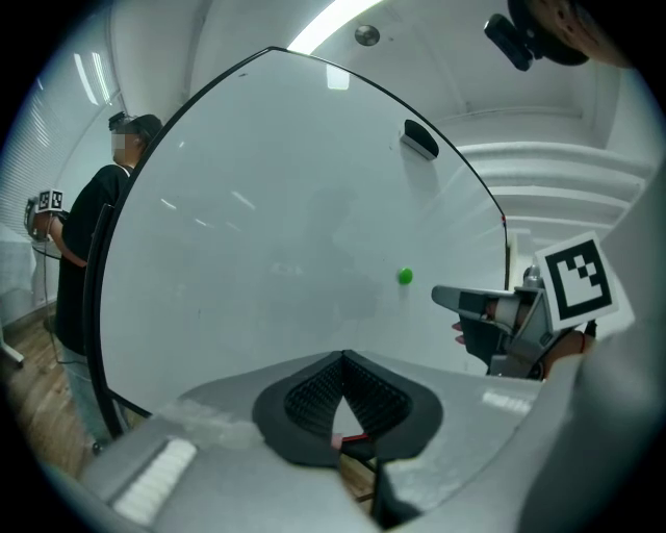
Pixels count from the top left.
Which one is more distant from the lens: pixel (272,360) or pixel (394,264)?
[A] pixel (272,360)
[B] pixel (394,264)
[B] pixel (394,264)
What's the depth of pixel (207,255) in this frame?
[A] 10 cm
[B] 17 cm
[B] 17 cm
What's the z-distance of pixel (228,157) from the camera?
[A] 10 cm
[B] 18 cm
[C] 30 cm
[B] 18 cm
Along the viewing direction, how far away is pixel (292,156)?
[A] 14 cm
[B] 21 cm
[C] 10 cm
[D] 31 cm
[B] 21 cm
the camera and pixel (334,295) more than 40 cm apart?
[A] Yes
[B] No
[B] No
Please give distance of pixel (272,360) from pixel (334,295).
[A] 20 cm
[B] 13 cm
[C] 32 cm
[B] 13 cm
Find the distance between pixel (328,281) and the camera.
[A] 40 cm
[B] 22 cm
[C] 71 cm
[B] 22 cm
